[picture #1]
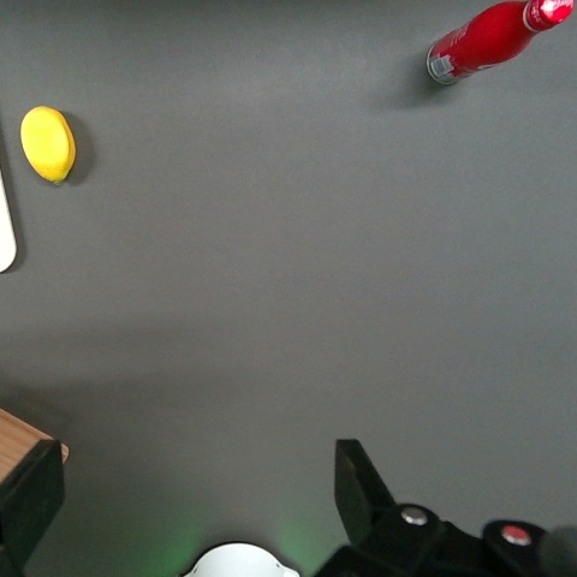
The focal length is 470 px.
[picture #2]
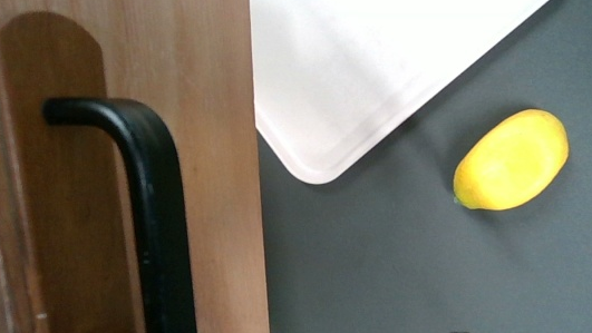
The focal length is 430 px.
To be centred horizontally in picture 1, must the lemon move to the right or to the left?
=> right
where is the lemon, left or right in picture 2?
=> right
